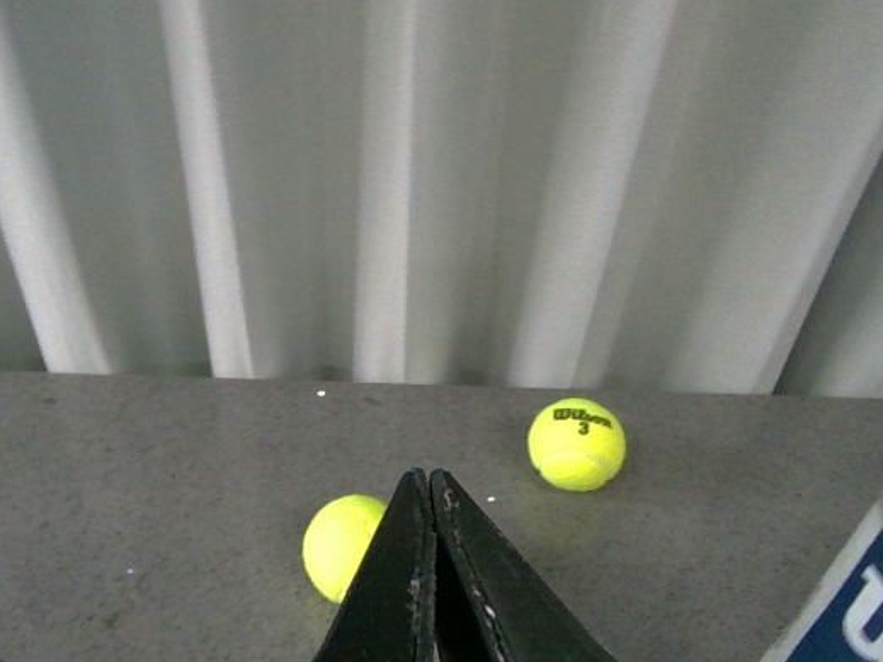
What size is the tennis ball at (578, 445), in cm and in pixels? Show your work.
Real size ≈ 6.9 cm
Edge pixels: (528, 445), (625, 445)
Apparent size = 625 - 528 = 97 px
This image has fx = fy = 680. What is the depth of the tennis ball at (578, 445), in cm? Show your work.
Depth = focal length · real size / apparent size = 680 · 6.9 / 97 = 48.4 cm
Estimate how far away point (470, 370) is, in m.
0.641
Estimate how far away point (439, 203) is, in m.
0.520
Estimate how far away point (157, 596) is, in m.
0.429
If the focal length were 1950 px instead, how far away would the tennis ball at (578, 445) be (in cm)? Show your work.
Depth = focal length · real size / apparent size = 1950 · 6.9 / 97 = 138.7 cm
